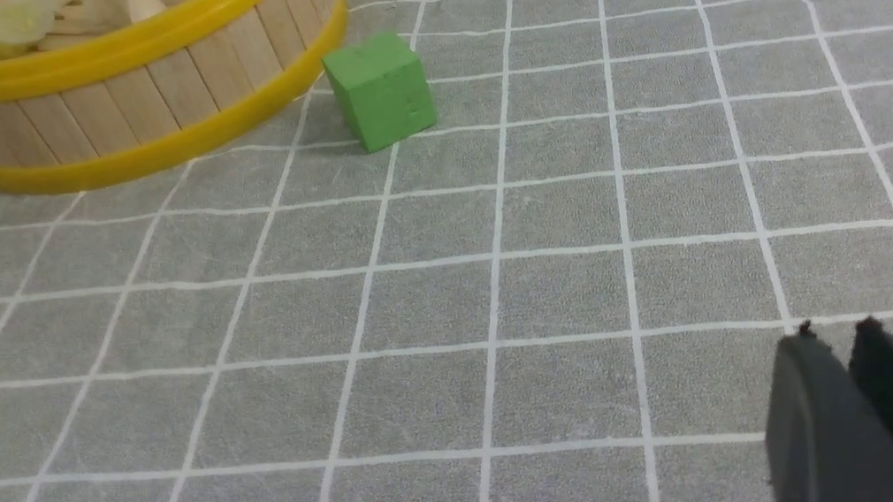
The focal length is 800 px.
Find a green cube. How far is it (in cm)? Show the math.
Pixel: (380, 89)
Opposite edges: (362, 42), (404, 138)
Apparent size = √((404 − 362)² + (138 − 42)²) = 105 px
Physical size ≈ 4.6 cm
Depth = focal length × physical size ÷ apparent size = 800 × 4.6 ÷ 105 = 35.0 cm
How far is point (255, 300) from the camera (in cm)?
30.3
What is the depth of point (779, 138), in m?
0.325
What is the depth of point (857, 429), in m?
0.088
